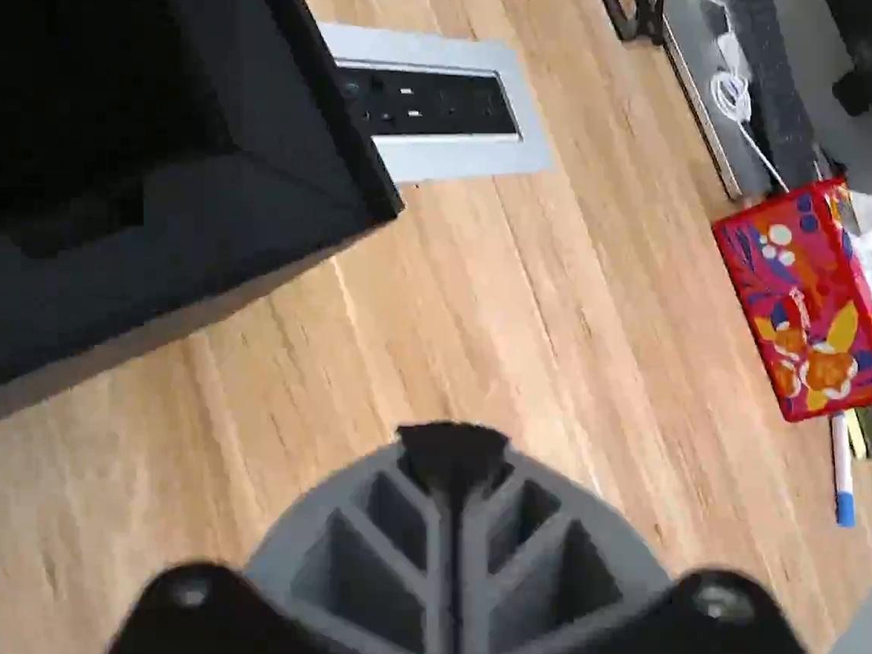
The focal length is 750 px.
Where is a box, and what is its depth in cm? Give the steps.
Pixel: (828, 355)
Edges: (773, 198), (855, 406)
Size in the image = √((855 - 773)² + (406 - 198)²) = 224 px
Physical size ≈ 22.3 cm
Depth = focal length · physical size / size in the image = 750 · 22.3 / 224 = 74.7 cm
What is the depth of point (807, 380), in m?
0.75
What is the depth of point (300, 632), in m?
0.07
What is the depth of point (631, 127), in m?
0.76
